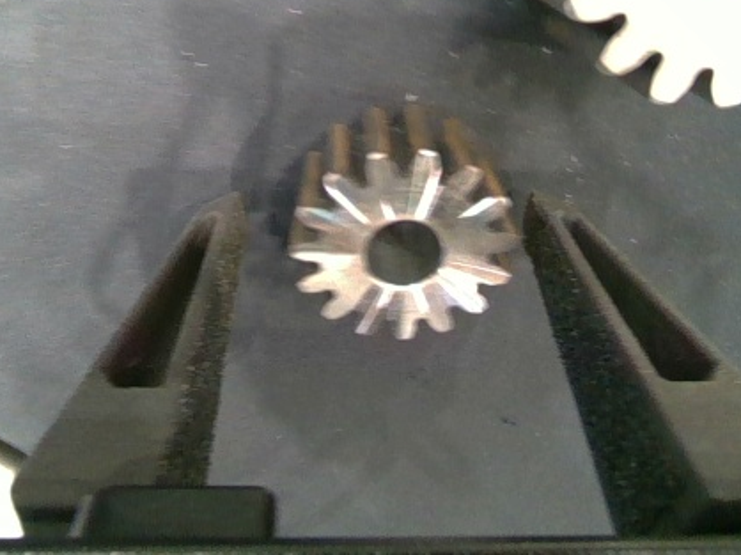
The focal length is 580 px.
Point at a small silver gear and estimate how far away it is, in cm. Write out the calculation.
Location: (422, 206)
Edge pixels: (289, 252), (516, 236)
Apparent size = √((516 - 289)² + (252 - 236)²) = 228 px
True size ≈ 4.1 cm
Distance from the camera = focal length · true size / apparent size = 580 · 4.1 / 228 = 10.4 cm
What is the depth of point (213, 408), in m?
0.087
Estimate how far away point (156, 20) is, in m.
0.109
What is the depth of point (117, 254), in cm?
13.8
